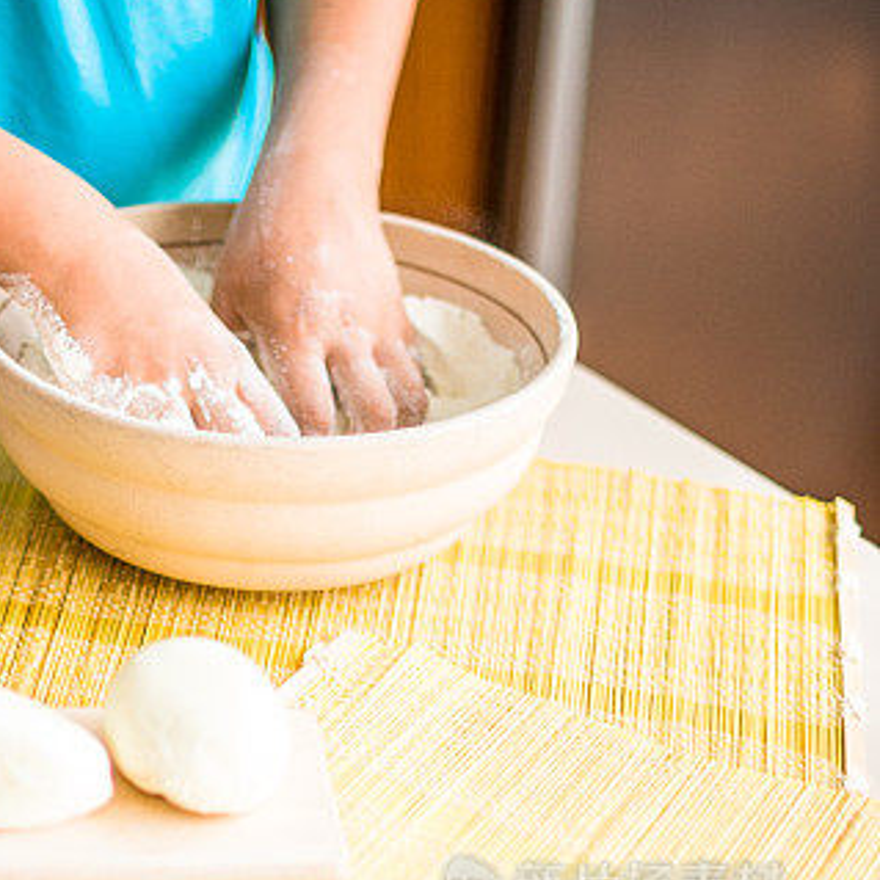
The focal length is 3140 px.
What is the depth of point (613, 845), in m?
1.260
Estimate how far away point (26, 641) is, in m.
1.405
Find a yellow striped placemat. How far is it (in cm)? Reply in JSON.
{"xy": [489, 600], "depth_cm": 146.8}
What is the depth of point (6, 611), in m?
1.431
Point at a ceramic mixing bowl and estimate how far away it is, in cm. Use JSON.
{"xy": [280, 475], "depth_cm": 134.3}
